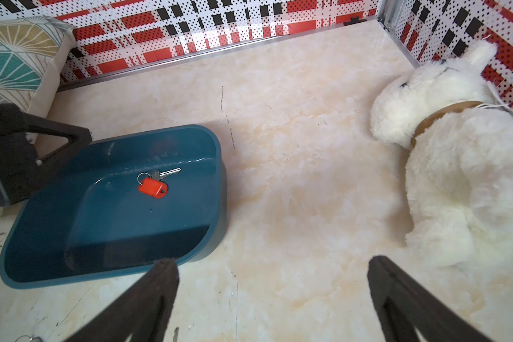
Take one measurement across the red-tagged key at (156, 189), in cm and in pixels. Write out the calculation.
Real size: about 4.1 cm
Opposite edges: (142, 183), (166, 193)
Size in pixels = sqrt((166 - 142)^2 + (193 - 183)^2) = 26 px
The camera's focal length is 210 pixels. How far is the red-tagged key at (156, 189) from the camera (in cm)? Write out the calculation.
Distance = focal length * real size / size in pixels = 210 * 4.1 / 26 = 33.1 cm
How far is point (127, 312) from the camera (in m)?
0.069
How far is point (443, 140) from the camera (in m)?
0.208
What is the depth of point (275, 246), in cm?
26.0
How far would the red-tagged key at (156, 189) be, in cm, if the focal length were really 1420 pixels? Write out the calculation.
Distance = focal length * real size / size in pixels = 1420 * 4.1 / 26 = 223.9 cm
